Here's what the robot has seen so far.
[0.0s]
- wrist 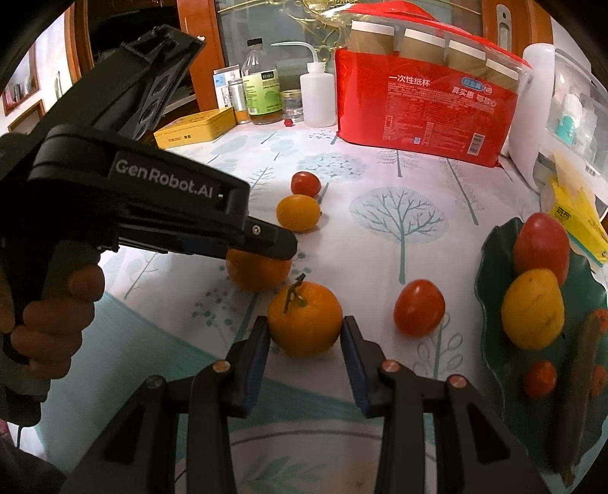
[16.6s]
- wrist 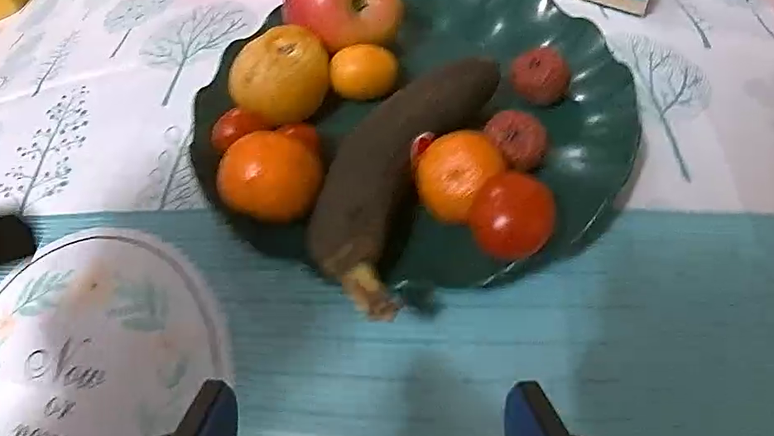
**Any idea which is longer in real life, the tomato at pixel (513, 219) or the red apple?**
The red apple.

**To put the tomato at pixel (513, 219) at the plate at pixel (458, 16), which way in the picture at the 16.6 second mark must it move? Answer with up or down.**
Up.

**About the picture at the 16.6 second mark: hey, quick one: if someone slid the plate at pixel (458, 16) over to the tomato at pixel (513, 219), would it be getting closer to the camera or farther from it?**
Closer.

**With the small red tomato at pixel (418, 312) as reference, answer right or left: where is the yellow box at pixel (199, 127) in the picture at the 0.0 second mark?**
Left.

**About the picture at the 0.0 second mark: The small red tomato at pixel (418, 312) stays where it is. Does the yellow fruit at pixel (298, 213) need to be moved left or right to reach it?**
Right.

